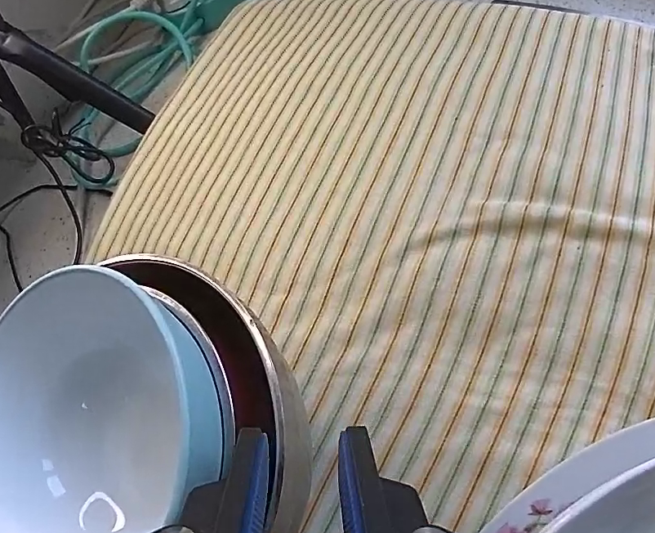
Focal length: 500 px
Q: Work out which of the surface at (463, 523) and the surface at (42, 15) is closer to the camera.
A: surface at (463, 523)
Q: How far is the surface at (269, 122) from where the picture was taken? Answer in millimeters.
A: 281
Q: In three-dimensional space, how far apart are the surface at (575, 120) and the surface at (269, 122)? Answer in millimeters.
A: 165
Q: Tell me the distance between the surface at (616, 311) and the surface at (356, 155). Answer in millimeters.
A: 143
